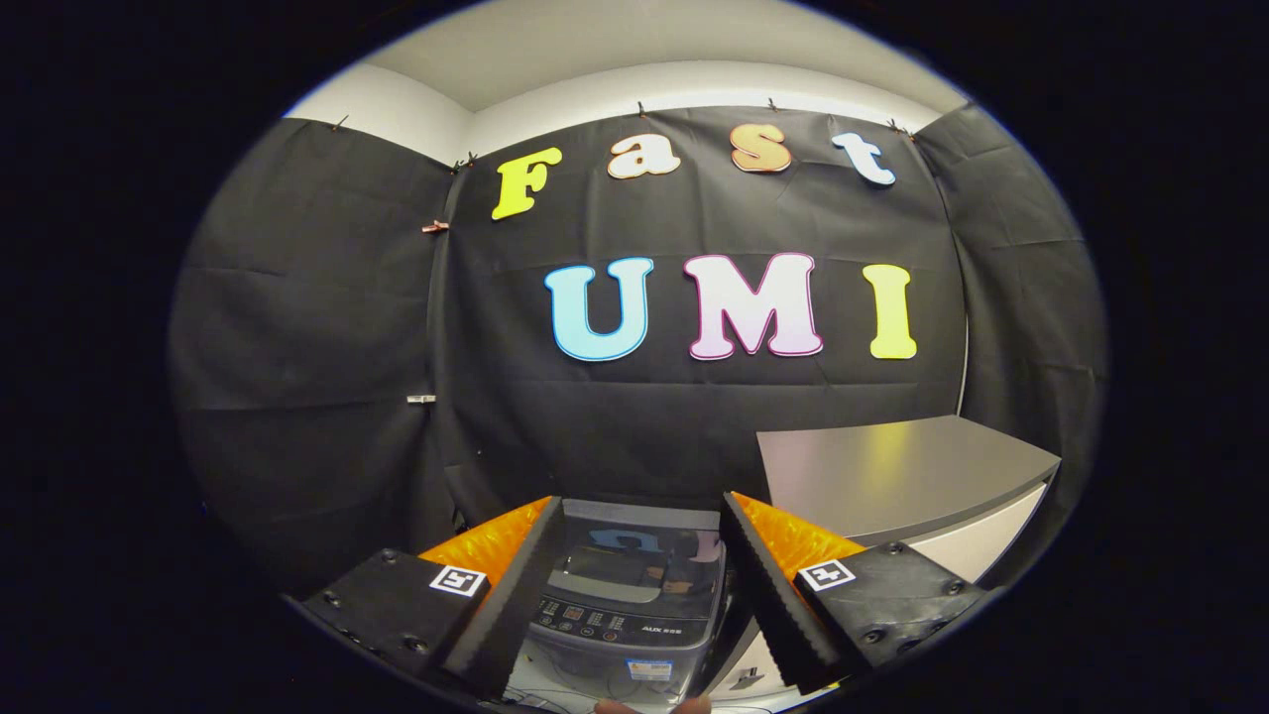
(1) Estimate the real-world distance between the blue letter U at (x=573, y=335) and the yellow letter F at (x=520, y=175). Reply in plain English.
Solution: distance from the blue letter U at (x=573, y=335) to the yellow letter F at (x=520, y=175) is roughly 0.747m
